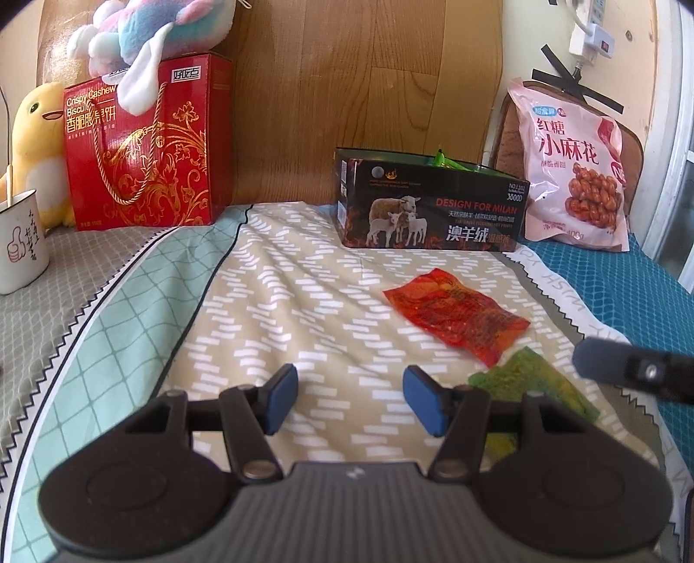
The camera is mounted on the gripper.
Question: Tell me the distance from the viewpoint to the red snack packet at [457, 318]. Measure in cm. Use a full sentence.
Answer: The red snack packet at [457, 318] is at a depth of 19.9 centimeters.

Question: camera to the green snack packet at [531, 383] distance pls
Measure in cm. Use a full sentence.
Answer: The green snack packet at [531, 383] has a depth from the camera of 16.2 centimeters.

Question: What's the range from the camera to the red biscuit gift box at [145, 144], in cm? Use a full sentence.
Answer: Along the camera's viewing axis, the red biscuit gift box at [145, 144] is 26.3 centimeters out.

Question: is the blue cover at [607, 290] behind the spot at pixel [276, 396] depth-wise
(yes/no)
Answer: yes

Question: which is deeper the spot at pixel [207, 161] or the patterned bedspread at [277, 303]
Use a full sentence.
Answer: Between the spot at pixel [207, 161] and the patterned bedspread at [277, 303], the one lying at greater depth is the spot at pixel [207, 161].

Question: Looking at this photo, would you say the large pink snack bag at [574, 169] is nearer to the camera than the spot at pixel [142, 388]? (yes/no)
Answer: no

